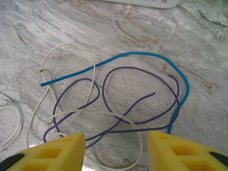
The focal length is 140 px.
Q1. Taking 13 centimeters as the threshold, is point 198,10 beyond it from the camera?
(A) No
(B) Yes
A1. (B)

